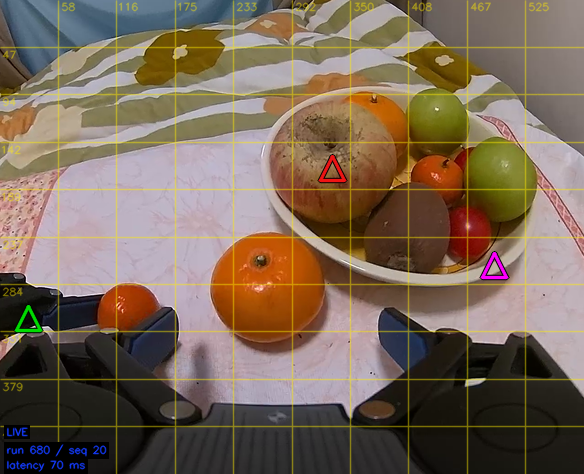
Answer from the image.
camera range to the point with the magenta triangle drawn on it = 6.4 inches
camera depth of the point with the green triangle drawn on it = 5.2 inches
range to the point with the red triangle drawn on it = 6.5 inches
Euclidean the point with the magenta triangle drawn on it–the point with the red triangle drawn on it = 4.1 inches
